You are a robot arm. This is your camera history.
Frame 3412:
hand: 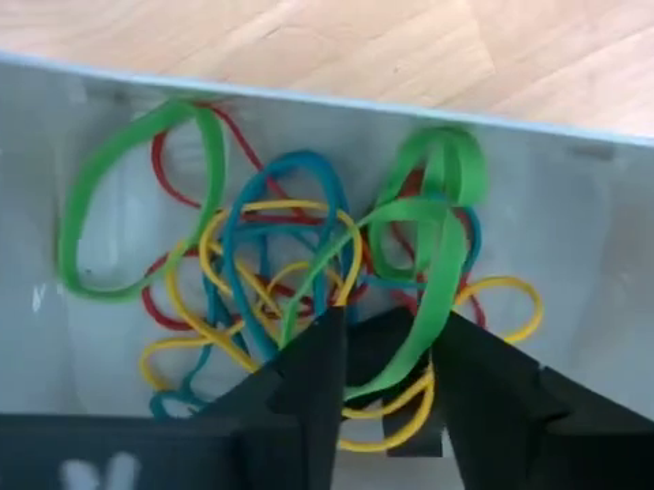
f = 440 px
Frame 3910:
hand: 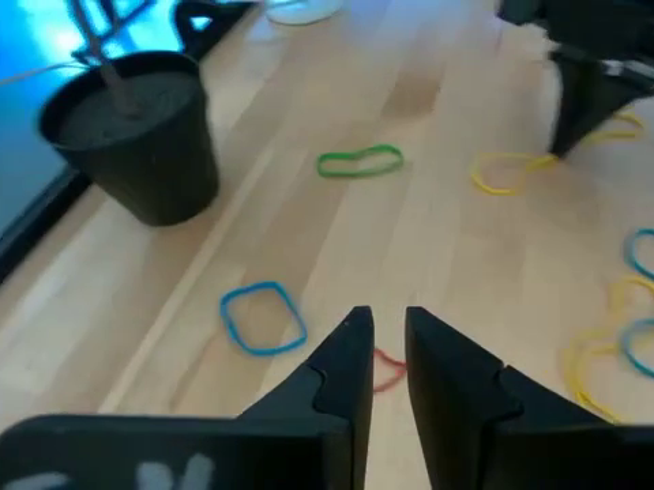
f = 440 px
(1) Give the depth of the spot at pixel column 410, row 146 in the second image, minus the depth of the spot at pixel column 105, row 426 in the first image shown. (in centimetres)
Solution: 35.4
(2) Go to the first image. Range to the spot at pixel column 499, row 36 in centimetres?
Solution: 13.0
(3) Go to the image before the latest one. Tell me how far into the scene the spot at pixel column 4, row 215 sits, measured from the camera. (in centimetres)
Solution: 11.8
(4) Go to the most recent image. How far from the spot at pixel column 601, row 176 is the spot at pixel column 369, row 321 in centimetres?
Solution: 32.3
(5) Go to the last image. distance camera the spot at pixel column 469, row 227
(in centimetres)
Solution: 32.3
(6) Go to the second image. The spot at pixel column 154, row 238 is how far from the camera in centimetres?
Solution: 36.0
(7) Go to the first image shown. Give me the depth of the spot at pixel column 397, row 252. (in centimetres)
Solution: 14.6
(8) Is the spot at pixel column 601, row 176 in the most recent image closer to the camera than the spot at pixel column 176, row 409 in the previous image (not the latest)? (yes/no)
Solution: No.
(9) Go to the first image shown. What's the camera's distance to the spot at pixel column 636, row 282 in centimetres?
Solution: 13.4
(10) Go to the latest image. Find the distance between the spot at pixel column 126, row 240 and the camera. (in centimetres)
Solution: 36.3
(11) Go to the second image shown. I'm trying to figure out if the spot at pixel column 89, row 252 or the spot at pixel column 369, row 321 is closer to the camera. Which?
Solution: spot at pixel column 369, row 321
